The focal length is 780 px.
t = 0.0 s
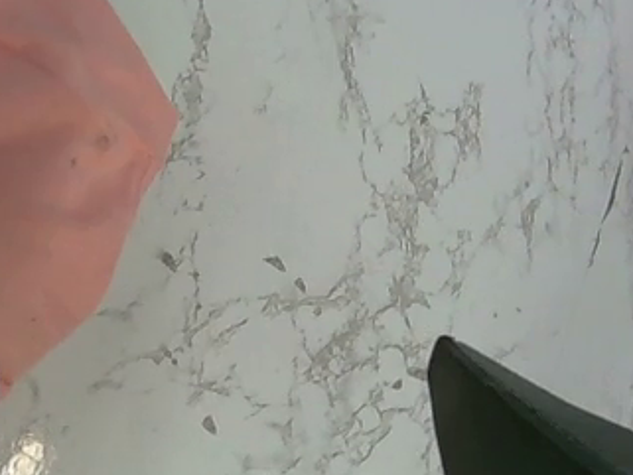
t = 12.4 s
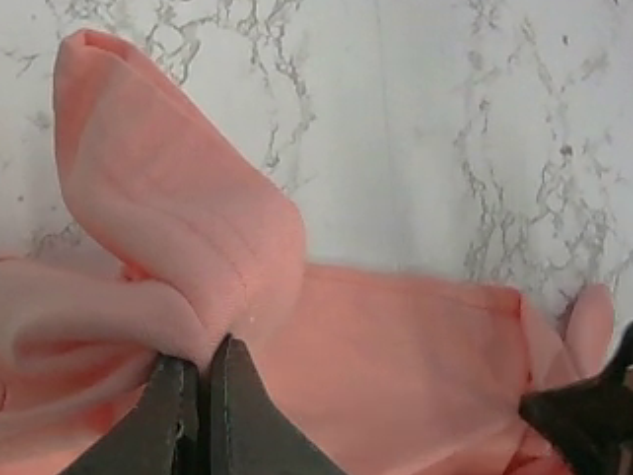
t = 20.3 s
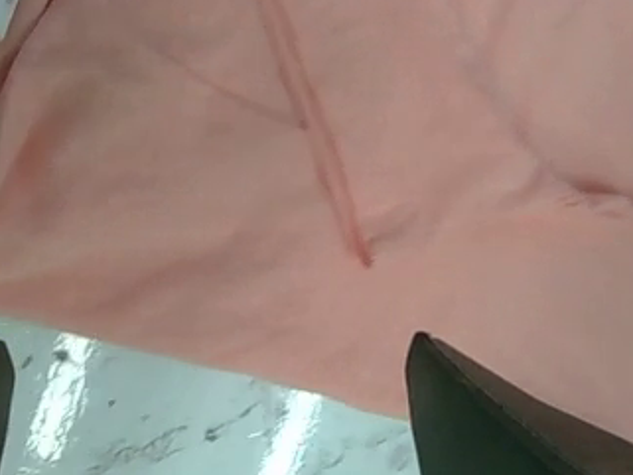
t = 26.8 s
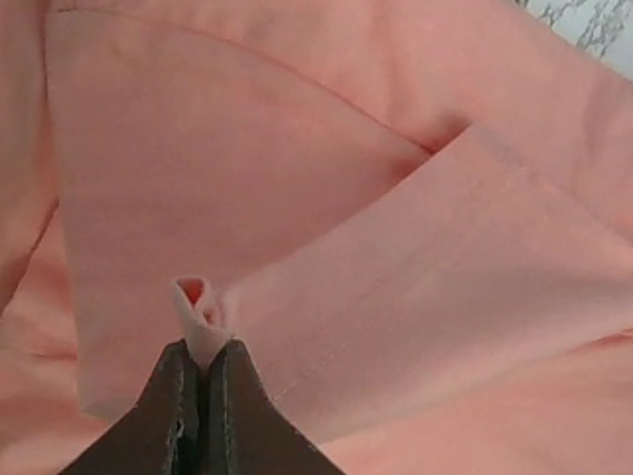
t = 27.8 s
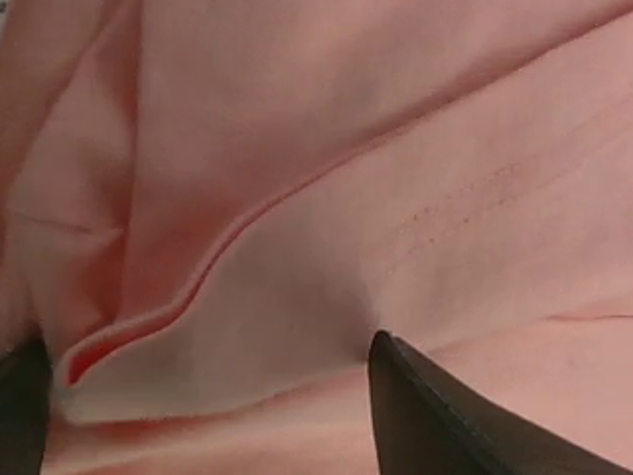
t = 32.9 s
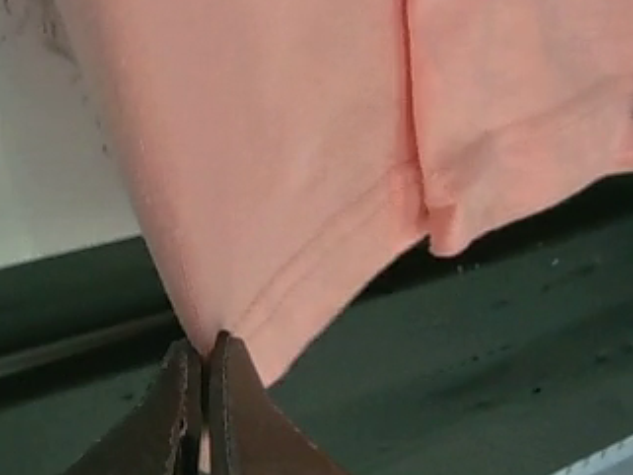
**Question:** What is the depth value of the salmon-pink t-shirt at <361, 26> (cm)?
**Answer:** 18.4 centimetres

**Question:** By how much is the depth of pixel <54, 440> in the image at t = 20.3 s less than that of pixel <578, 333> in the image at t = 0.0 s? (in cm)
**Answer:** 30.0 centimetres

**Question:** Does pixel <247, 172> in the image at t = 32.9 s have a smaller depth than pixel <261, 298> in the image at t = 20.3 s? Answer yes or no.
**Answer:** yes

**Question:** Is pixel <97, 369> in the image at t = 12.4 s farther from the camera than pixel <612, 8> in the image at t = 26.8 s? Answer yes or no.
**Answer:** no

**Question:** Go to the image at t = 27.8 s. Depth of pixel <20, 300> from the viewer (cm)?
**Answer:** 13.7 centimetres

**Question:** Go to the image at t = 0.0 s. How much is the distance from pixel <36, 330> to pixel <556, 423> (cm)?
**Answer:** 17.9 centimetres

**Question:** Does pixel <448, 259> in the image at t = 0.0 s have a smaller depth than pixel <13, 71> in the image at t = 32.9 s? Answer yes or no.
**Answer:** no

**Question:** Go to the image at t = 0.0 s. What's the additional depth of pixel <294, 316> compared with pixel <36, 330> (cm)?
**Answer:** 18.2 centimetres

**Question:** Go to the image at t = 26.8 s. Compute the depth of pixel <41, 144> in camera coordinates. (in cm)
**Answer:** 21.8 centimetres

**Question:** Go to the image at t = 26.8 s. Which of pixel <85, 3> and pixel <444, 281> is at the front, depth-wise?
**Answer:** pixel <85, 3>

